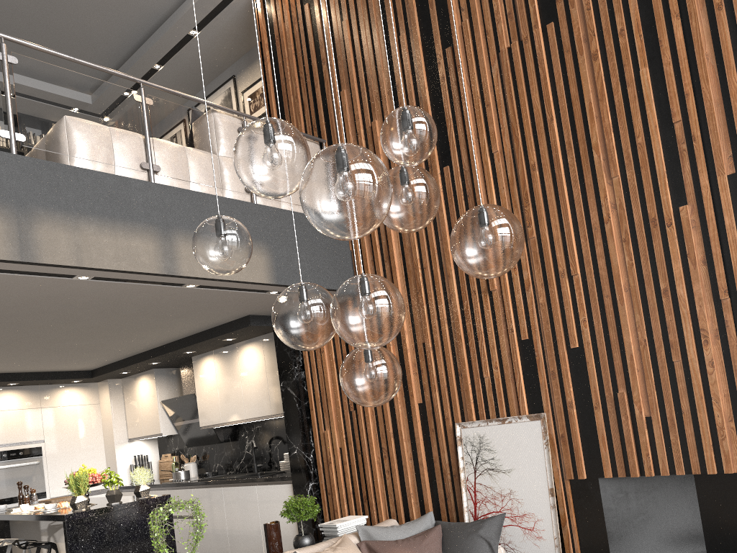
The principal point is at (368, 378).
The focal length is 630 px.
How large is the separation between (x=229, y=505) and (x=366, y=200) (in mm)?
5459

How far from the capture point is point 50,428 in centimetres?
787

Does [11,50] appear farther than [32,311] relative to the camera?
Yes

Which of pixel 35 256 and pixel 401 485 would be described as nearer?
pixel 35 256

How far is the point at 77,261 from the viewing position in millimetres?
3594

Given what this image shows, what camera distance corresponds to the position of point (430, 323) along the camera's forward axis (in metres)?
4.81

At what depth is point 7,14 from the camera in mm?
6151

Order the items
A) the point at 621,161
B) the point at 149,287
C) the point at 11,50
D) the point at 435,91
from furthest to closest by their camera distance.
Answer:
the point at 11,50 > the point at 435,91 > the point at 149,287 > the point at 621,161

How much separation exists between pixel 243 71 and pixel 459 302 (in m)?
4.24

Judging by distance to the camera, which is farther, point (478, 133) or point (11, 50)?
point (11, 50)

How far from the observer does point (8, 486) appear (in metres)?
7.43

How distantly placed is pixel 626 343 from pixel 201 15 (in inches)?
207

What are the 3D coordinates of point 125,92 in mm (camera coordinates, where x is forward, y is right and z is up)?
(4063, -1567, 1847)

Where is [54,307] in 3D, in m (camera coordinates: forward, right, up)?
(4.47, -2.23, 0.51)

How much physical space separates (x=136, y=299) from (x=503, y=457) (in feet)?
9.35

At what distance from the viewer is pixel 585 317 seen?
157 inches

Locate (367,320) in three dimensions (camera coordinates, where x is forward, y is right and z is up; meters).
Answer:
(1.89, 0.00, 0.18)

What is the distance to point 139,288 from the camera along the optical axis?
425 cm

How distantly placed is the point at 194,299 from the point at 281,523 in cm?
231

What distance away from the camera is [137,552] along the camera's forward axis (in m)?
5.22

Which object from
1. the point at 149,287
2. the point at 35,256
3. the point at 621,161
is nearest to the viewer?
the point at 35,256

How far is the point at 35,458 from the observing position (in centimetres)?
769

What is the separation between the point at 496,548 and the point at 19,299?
3508 mm
